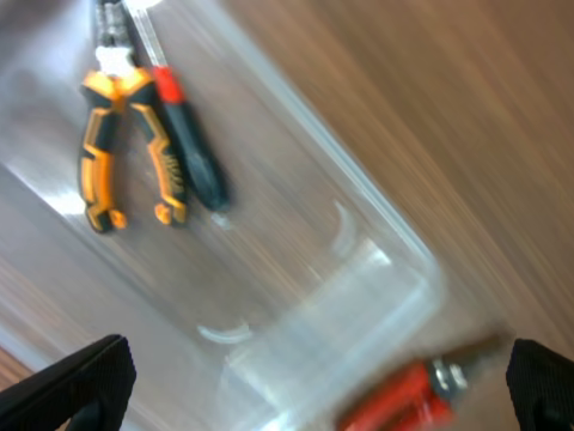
Do you know how far the fingertips are from the screwdriver near column 201, row 165?
Approx. 18.7 cm

Current distance from fingertips to the container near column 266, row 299?
Approx. 20.6 cm

